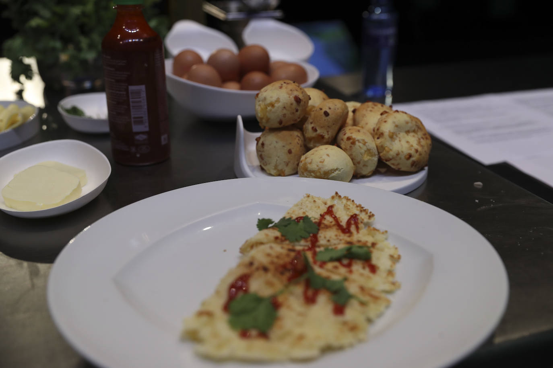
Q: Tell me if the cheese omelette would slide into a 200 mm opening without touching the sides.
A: yes
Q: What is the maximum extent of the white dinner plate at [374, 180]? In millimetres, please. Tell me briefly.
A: Roughly 171 mm.
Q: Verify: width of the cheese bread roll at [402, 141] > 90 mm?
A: no
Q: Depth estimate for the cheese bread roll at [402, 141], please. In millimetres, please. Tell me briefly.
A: It's roughly 639 mm from the lens.
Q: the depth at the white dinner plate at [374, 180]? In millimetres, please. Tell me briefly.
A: 642 mm from the camera.
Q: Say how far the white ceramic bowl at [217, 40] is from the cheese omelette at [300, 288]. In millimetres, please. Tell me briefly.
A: Best guess: 578 mm.
